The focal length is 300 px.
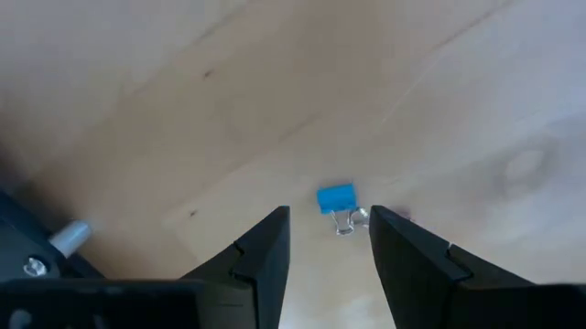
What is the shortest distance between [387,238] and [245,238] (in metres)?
0.039

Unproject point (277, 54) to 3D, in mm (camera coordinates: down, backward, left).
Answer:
(-41, -108, 6)

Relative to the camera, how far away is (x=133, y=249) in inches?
6.26

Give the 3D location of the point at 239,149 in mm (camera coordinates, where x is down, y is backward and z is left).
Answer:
(-8, -126, 24)

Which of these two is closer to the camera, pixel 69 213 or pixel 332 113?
pixel 332 113

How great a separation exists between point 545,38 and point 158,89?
0.458ft

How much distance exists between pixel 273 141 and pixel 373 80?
0.046m

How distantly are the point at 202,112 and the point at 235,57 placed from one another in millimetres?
27

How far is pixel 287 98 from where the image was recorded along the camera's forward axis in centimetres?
11.5

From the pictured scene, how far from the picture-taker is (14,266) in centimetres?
13.1

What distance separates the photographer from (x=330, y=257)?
0.486 feet

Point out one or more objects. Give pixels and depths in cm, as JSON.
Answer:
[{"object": "small blue binder clip", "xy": [336, 198], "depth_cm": 12.9}]

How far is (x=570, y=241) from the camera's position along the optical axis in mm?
131

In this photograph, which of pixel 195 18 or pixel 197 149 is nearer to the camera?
pixel 195 18

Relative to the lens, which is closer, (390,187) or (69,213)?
(390,187)

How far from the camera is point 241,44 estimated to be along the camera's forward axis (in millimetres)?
108

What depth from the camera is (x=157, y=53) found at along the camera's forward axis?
11.2 cm

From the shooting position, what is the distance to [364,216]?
0.135m
